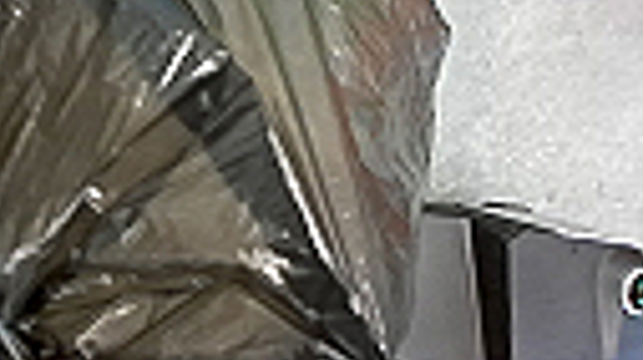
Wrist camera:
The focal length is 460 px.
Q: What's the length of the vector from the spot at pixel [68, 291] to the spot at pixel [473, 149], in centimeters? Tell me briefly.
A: About 80.1 centimetres.
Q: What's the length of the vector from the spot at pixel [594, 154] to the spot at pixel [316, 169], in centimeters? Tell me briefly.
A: About 100.9 centimetres.
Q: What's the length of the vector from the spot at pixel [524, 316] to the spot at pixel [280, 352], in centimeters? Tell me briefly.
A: About 44.9 centimetres.
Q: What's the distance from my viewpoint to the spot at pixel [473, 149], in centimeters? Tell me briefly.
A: About 84.9 centimetres.
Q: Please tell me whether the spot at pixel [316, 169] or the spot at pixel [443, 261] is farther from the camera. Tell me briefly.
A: The spot at pixel [443, 261] is the more distant one.
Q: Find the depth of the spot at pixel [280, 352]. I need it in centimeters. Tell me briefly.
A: I'd say 13.0 centimetres.
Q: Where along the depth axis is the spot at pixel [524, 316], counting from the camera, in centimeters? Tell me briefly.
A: The camera is 50.8 centimetres from the spot at pixel [524, 316].
